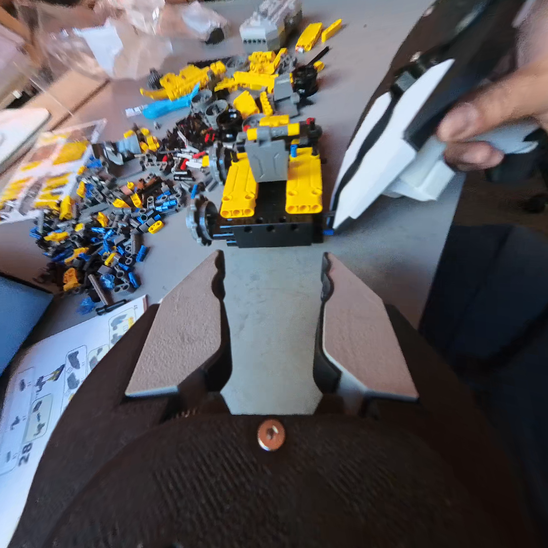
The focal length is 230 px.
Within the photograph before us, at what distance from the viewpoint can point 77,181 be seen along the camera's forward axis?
0.294 m

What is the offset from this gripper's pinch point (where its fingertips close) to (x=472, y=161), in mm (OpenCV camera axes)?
(136, -62, 5)

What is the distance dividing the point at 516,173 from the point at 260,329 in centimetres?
22.3

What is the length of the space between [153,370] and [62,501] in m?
0.028

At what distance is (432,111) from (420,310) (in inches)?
4.50

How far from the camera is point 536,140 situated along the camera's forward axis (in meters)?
0.152

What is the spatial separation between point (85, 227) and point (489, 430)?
1.065ft

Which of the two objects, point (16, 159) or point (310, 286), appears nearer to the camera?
point (310, 286)

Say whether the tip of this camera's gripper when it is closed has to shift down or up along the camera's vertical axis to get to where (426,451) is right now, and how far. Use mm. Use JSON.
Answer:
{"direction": "down", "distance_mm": 53}

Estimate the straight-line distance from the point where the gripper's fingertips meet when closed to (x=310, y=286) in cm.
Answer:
4.5

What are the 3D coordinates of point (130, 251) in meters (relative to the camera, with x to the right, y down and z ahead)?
(-0.141, -0.022, 0.225)

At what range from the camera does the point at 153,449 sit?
4.8 centimetres

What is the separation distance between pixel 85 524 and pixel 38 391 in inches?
8.58

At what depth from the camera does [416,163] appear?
14.6cm

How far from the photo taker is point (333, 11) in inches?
14.44

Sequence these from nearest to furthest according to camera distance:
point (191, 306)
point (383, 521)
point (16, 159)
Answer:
point (383, 521), point (191, 306), point (16, 159)

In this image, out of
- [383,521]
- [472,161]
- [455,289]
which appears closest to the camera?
[383,521]

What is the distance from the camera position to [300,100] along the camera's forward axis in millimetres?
275

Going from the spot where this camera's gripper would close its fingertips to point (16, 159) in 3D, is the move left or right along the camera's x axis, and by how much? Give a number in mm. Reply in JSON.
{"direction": "left", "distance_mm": 414}

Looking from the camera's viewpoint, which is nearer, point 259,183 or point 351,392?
point 351,392

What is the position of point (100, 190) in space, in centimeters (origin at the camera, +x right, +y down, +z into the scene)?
(-21.2, -10.1, 28.0)

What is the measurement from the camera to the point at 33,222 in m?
0.274

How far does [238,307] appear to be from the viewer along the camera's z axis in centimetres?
18.1

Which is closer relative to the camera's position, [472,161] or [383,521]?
[383,521]

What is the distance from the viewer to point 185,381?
64mm

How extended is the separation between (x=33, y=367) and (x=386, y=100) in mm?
345

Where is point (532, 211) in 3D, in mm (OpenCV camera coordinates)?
(937, -227, 832)
